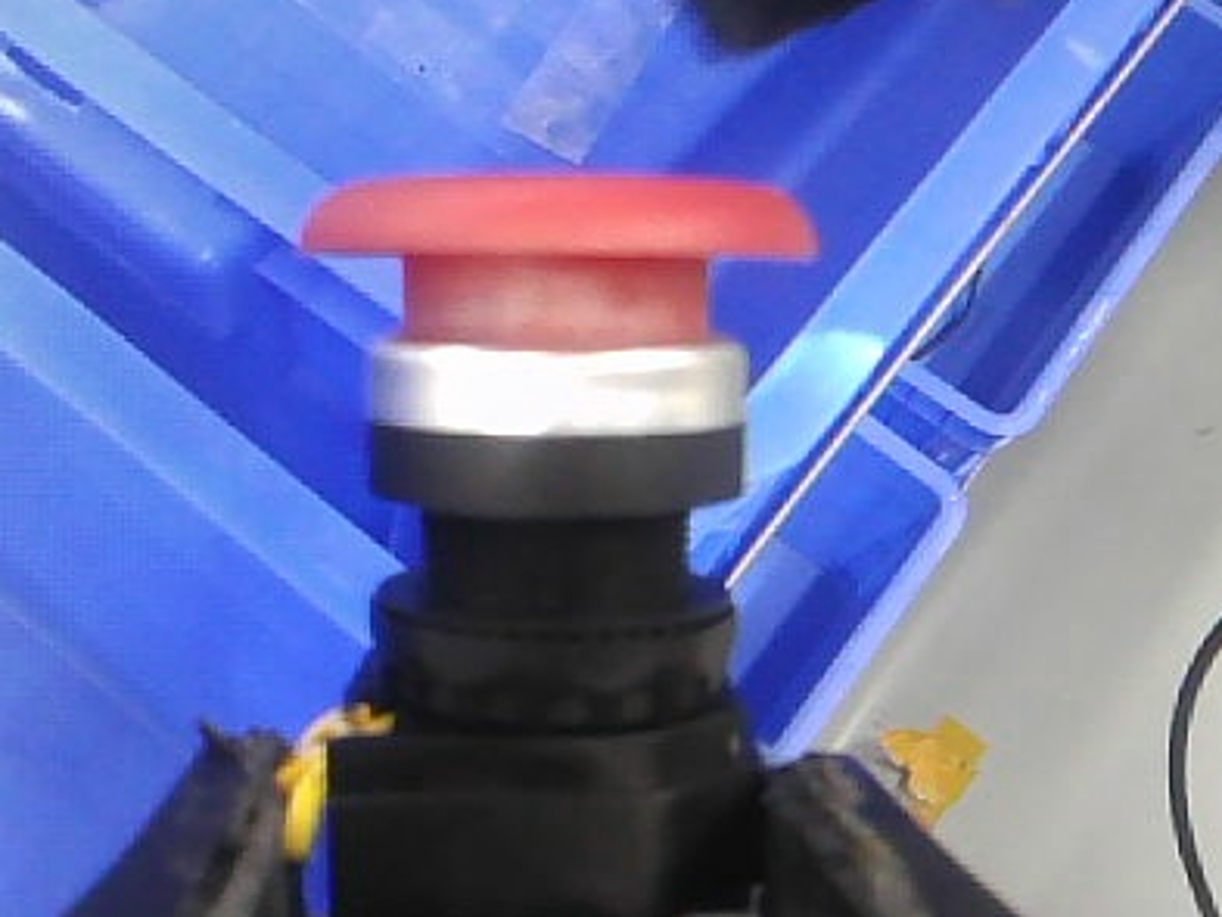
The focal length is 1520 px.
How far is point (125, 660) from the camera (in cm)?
36.4
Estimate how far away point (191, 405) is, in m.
0.260
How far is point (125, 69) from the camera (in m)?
0.286
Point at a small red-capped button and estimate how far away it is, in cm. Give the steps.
Pixel: (517, 262)
Opposite edges: (559, 175), (559, 349)
Apparent size = 349 - 175 = 174 px
Actual size ~ 1.2 cm
Distance from the camera = focal length * actual size / apparent size = 1520 * 1.2 / 174 = 10.5 cm
